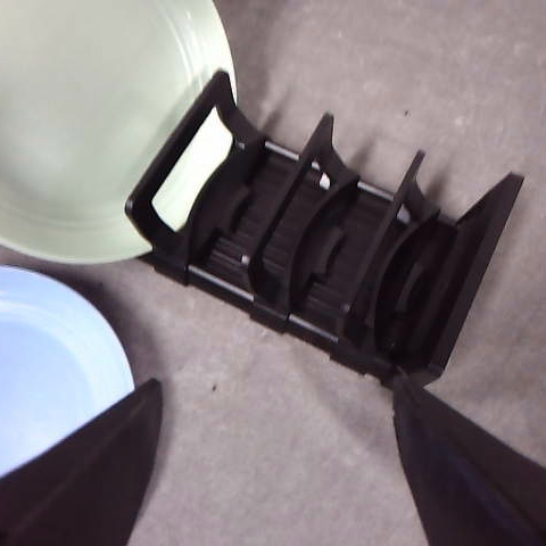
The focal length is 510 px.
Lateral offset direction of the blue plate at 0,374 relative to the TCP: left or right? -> Left
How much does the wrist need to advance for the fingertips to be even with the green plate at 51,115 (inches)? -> ~7.6 in
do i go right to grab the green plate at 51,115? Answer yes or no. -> No
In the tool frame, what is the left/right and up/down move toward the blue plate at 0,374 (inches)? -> Left: 6.5 in, down: 3.9 in
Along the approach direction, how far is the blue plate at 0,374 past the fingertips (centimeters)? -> ~16.4 cm
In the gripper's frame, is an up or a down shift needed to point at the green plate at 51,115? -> Up
